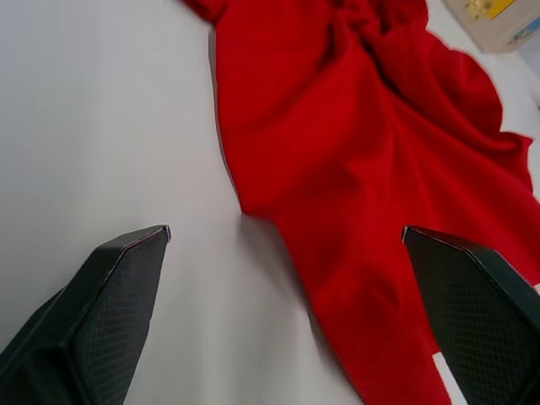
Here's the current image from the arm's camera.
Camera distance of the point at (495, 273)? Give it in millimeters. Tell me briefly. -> The camera is separated from the point at (495, 273) by 64 millimeters.
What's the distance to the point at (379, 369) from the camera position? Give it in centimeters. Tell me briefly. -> Relative to the camera, the point at (379, 369) sits at a depth of 12.7 centimeters.
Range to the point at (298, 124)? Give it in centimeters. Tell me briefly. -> The distance from the camera to the point at (298, 124) is 17.0 centimeters.
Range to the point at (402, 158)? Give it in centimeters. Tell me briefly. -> In this image, the depth of the point at (402, 158) is roughly 20.5 centimeters.
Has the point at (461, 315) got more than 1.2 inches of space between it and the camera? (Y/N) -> Y.
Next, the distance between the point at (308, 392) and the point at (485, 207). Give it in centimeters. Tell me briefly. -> Measured point to point, the point at (308, 392) and the point at (485, 207) are 18.9 centimeters apart.
